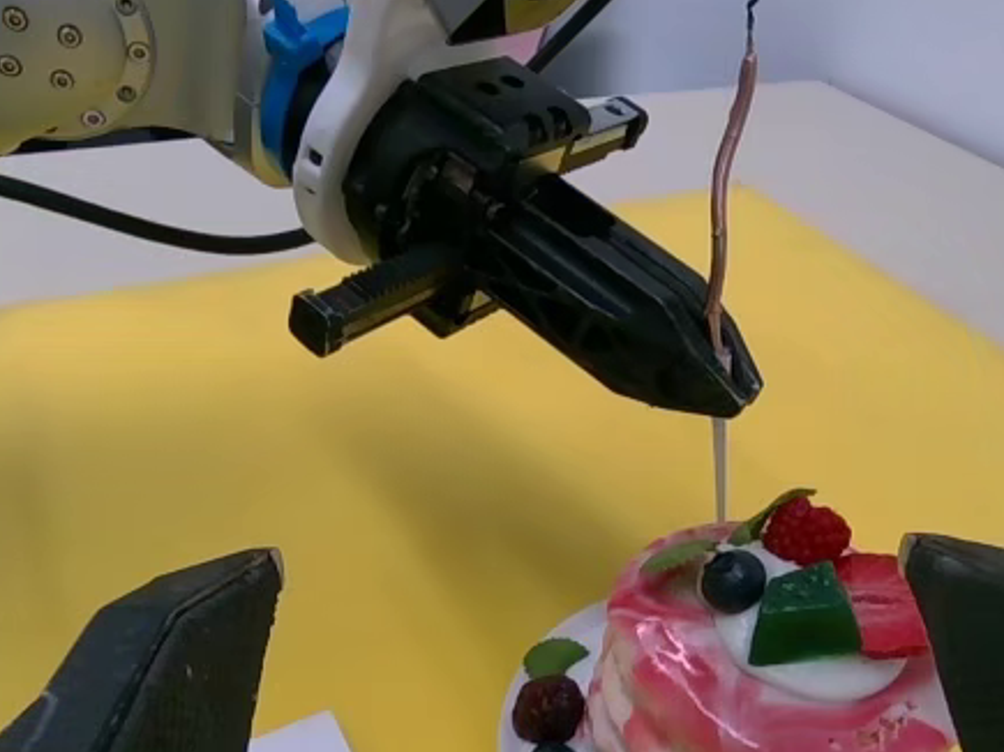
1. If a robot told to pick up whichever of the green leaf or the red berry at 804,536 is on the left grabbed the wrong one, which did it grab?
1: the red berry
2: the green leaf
1
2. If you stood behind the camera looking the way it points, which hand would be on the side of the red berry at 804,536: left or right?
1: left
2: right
2
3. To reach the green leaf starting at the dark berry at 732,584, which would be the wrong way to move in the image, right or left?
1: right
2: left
1
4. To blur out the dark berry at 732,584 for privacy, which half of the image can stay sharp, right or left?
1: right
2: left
2
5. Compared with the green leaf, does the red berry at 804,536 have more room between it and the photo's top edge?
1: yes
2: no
2
